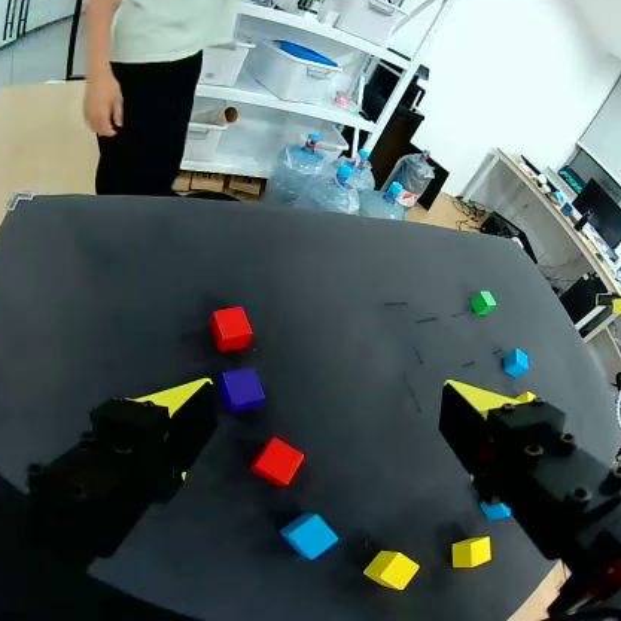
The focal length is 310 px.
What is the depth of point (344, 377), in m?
0.318
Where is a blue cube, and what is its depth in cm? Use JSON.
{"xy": [307, 532], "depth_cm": 17.5}
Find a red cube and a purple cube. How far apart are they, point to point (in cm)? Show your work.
Red cube: at (231, 329), depth ≈ 27.2 cm
Purple cube: at (241, 389), depth ≈ 23.9 cm
Offset in the image plane ≈ 4.7 cm
Depth offset = 27.2 − 23.9 = 3.3 cm
Total distance = √(offset in the image plane² + depth offset²) = √(4.7² + 3.3²) = 5.7 cm
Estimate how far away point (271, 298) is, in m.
0.350
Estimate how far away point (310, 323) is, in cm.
34.9
